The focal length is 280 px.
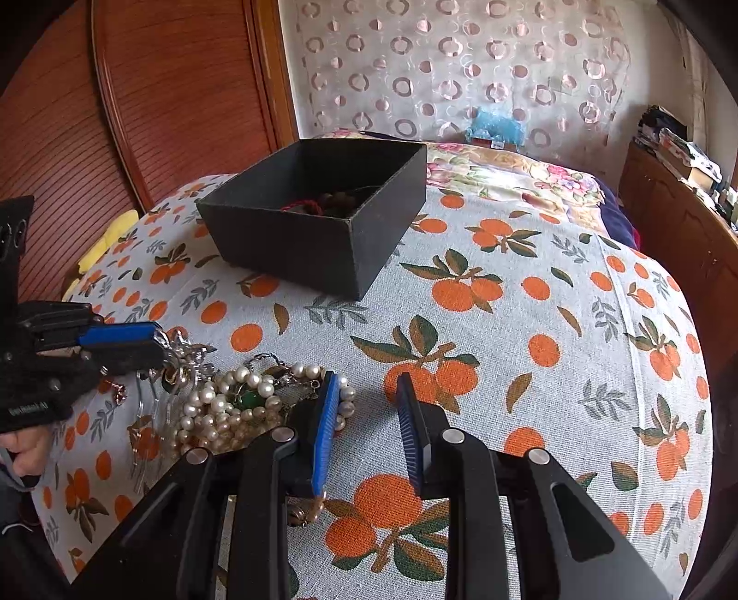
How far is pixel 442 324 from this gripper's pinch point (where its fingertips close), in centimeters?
5.4

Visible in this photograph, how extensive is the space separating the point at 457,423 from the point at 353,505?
0.058 m

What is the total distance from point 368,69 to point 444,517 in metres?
2.199

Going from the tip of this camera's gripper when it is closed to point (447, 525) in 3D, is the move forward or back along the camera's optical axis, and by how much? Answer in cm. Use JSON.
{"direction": "back", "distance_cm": 4.2}

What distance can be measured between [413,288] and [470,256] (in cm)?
5.2

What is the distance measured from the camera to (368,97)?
5.255ft

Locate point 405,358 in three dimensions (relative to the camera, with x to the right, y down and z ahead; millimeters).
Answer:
(19, 24, 141)

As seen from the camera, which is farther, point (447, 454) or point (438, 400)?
point (438, 400)

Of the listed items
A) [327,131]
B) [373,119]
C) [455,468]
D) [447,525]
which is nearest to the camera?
[455,468]

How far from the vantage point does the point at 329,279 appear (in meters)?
0.161

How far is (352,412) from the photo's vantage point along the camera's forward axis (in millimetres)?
124

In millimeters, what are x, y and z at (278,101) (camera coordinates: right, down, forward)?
(-665, -1574, 1626)

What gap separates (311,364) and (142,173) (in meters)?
0.951

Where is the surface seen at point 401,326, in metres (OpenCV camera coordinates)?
(0.018, 0.008, 0.154)

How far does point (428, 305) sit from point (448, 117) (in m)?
1.967

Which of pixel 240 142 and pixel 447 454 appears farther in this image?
pixel 240 142

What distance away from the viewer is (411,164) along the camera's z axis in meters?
0.169

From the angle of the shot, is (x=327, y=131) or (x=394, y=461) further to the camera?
(x=327, y=131)

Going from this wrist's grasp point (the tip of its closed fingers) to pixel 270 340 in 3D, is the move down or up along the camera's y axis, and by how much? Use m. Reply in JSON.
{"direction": "up", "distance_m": 0.020}

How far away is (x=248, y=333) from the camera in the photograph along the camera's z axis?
0.524 ft

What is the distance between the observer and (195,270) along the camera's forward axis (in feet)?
0.680

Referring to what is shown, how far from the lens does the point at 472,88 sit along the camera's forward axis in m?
1.326

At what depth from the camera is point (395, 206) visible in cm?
16.8

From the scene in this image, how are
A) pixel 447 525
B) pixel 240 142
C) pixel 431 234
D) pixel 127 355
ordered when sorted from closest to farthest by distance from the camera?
1. pixel 447 525
2. pixel 127 355
3. pixel 431 234
4. pixel 240 142

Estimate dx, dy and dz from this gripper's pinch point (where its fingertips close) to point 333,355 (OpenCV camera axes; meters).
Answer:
(-0.019, -0.014, 0.016)

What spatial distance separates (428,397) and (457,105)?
6.608 feet

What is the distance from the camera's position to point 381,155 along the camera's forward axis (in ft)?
0.692
